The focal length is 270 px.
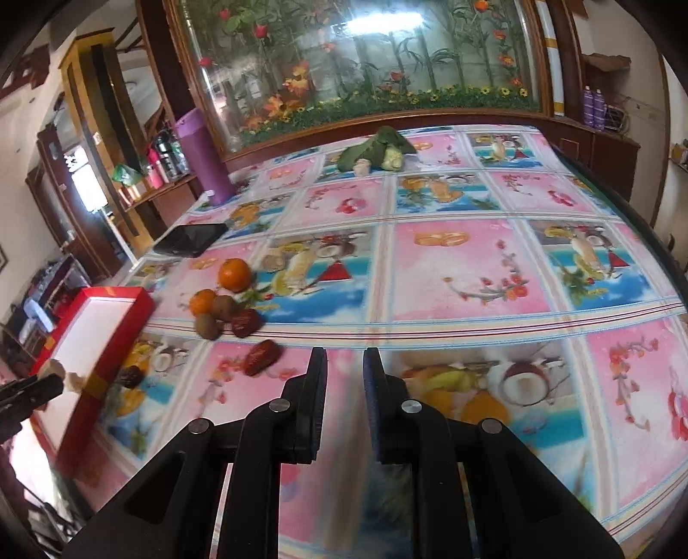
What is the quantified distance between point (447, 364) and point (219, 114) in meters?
1.678

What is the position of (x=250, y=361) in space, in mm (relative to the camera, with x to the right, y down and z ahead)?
(-63, 51, 169)

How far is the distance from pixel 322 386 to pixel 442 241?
0.188 meters

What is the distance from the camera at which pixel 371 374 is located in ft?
0.328

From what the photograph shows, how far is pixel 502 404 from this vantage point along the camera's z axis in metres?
0.117

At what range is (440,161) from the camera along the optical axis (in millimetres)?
390

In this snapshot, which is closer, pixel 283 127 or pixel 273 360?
pixel 273 360

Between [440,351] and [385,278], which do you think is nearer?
[440,351]

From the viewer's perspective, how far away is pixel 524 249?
19.8 centimetres

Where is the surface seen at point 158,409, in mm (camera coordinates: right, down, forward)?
(-152, 102, 163)

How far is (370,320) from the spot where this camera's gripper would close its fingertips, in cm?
6.2

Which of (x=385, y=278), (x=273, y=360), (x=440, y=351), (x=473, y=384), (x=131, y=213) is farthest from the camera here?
(x=131, y=213)

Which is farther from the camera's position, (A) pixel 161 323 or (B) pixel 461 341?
(A) pixel 161 323

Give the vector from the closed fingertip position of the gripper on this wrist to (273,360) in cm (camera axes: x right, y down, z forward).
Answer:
(-4.9, 1.5, 4.6)

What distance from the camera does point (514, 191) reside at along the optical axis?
0.274m

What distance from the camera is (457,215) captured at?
0.849 ft

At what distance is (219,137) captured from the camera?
124.3 cm

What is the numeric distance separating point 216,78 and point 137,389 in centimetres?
161.7

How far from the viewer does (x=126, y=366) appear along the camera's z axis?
20.9 centimetres

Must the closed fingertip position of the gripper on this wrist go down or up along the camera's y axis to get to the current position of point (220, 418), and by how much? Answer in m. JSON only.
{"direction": "down", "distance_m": 0.053}

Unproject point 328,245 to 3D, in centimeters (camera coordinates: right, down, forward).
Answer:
(-1.4, -4.3, 27.1)

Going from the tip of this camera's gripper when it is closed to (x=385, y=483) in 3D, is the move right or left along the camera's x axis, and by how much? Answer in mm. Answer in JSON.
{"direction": "right", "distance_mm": 20}

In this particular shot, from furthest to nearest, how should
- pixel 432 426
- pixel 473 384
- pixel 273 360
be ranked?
pixel 273 360, pixel 473 384, pixel 432 426

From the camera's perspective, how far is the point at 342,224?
29.5cm

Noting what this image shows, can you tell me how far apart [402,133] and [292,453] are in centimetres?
56.4

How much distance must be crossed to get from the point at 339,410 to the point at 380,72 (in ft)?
4.508

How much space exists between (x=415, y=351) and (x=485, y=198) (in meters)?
0.228
